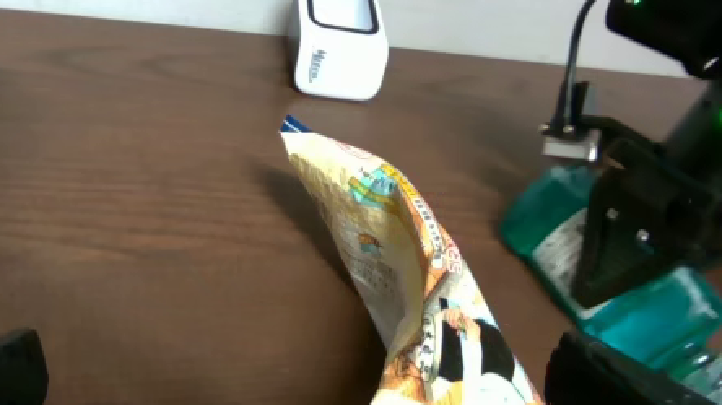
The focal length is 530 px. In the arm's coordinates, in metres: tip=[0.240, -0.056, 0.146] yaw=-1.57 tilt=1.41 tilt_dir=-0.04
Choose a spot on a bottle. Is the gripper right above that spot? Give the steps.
Bottle: pixel (656, 317)
Where the gripper would land: below the picture
Error right in the picture ≈ 0.237 m
Error up in the picture ≈ 0.138 m
Picture right, in the arm's axes = (cos(yaw), sin(yaw)) = (cos(-1.57), sin(-1.57)) = (0.001, -1.000)
Picture up, in the arm's axes = (-sin(yaw), cos(yaw)) = (1.000, 0.001)
Move = error right · picture right + error up · picture up = 0.237 · (0.001, -1.000) + 0.138 · (1.000, 0.001) = (0.138, -0.237) m
Goal = tip + move = (0.240, -0.056) + (0.138, -0.237) = (0.378, -0.293) m
Length of the move = √(0.138² + (-0.237)²) = 0.274 m
Lined up (within 0.02 m)? 0.274 ≥ 0.02, so no
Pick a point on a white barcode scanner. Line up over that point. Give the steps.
White barcode scanner: pixel (339, 34)
Where the gripper would land: below the picture
Error right in the picture ≈ 0.062 m
Error up in the picture ≈ 0.416 m
Picture right, in the arm's axes = (cos(yaw), sin(yaw)) = (cos(-1.57), sin(-1.57)) = (0.001, -1.000)
Picture up, in the arm's axes = (-sin(yaw), cos(yaw)) = (1.000, 0.001)
Move = error right · picture right + error up · picture up = 0.062 · (0.001, -1.000) + 0.416 · (1.000, 0.001) = (0.416, -0.062) m
Goal = tip + move = (0.240, -0.056) + (0.416, -0.062) = (0.656, -0.118) m
Length of the move = √(0.416² + (-0.062)²) = 0.421 m
Already lined up (within 0.02 m)? 0.421 ≥ 0.02, so no
